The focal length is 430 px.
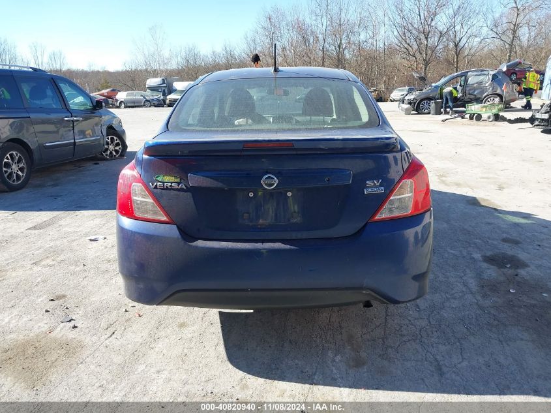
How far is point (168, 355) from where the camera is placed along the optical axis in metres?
2.70

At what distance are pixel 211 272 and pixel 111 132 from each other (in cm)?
824

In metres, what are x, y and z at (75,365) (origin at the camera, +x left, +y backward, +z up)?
(1.22, -2.62, -0.96)

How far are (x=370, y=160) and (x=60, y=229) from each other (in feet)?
13.7

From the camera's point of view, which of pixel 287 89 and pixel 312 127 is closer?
pixel 312 127

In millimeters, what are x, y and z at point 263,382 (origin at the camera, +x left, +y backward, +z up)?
(70, -2445, -999)

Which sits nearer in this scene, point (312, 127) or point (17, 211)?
point (312, 127)

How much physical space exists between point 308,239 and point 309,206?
0.59ft

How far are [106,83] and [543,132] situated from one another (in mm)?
66851

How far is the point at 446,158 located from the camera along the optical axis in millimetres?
9211

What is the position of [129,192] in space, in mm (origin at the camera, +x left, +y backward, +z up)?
(837, -2469, 78)

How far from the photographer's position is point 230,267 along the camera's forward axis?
2287mm

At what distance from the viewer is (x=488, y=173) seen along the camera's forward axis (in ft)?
25.3

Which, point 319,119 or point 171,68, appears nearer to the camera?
point 319,119

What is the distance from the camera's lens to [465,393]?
2.32m

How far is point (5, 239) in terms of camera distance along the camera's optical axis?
4824 mm

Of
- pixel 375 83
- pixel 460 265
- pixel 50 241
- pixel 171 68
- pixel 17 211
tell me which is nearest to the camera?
pixel 460 265

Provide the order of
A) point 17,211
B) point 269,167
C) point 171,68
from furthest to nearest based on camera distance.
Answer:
point 171,68 → point 17,211 → point 269,167

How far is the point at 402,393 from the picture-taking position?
2324 mm

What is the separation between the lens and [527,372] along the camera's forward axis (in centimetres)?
247

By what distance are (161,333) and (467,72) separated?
20.7 meters

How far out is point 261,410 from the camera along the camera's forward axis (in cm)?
223

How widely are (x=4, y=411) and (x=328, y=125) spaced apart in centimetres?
244
